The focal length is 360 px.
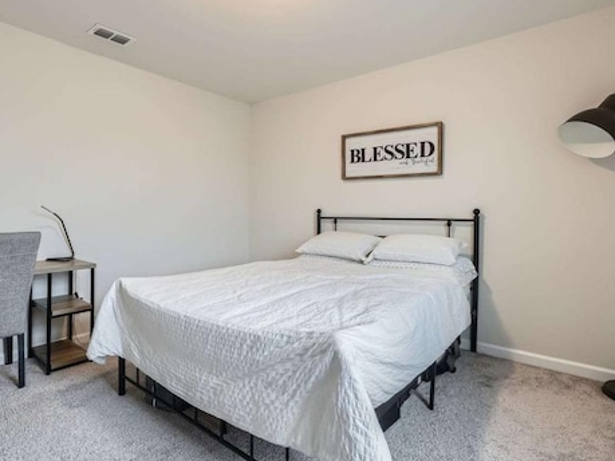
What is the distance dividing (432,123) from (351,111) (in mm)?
834

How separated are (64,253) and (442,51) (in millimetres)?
3516

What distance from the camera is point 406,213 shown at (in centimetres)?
328

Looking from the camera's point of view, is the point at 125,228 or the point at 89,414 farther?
the point at 125,228

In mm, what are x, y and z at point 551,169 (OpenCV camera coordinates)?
(1707, -437, 2631)

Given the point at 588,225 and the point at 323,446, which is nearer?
the point at 323,446

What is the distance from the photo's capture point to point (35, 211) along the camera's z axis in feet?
8.82

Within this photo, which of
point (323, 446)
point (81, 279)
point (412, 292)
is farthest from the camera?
point (81, 279)

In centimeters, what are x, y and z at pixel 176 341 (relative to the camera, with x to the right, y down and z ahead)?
(-60, 50, 165)

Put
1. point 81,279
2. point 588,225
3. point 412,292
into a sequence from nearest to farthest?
point 412,292, point 588,225, point 81,279

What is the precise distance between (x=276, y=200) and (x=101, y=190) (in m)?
1.84

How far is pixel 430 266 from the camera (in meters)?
2.66

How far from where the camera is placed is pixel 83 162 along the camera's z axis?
2.94 meters

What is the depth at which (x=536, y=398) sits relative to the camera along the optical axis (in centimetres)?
228

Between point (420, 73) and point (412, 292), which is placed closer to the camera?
point (412, 292)

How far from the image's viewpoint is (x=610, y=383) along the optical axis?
2.41 metres

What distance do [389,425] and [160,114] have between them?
3.26 meters

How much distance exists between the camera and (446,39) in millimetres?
2785

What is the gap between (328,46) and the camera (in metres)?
2.87

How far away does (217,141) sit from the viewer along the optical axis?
405 cm

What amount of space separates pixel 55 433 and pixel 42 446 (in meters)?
0.11

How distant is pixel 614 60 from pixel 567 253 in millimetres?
1287

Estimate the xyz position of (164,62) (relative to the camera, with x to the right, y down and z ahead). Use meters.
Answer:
(-1.28, -1.51, 3.12)
